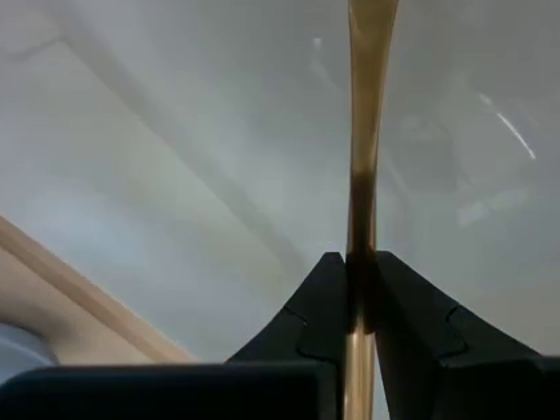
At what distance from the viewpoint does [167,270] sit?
0.191 m

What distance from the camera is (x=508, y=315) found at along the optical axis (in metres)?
0.161

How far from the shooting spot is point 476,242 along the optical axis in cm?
14.2

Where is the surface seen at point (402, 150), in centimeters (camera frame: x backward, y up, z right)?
(-12.7, 1.8, 3.7)

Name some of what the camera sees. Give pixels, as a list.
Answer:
- thin wooden stick (363, 123)

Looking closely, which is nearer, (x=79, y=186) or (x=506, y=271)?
(x=506, y=271)

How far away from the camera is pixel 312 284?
0.280ft

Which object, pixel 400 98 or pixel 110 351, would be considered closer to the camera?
pixel 400 98

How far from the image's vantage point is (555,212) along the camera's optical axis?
0.417ft

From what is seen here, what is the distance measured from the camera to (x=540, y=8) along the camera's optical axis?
3.82 inches

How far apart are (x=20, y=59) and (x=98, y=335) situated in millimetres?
145

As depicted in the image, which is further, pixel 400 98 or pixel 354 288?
pixel 400 98

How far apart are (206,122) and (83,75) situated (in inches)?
1.61

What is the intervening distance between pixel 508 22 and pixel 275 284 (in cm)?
12.6

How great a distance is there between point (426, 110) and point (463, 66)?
0.015m

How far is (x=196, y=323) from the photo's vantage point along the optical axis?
21.0 centimetres

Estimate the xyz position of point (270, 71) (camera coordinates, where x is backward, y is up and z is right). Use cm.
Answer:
(-12.3, 3.9, -0.3)

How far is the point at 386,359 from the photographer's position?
0.085m
